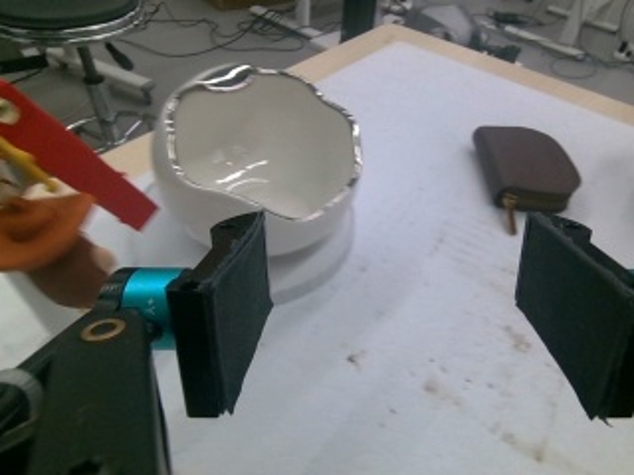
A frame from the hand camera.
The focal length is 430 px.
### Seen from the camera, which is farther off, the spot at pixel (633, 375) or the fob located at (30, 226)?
fob located at (30, 226)

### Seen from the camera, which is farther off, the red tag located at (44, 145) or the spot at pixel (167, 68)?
spot at pixel (167, 68)

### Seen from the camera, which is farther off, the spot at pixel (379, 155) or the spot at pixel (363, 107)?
spot at pixel (363, 107)

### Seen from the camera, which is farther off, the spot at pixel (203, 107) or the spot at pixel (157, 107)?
spot at pixel (157, 107)

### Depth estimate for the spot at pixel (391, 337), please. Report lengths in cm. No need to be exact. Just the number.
28

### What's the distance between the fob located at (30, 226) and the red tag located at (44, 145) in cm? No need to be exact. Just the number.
3

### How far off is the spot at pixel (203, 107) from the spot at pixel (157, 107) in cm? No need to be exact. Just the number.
149

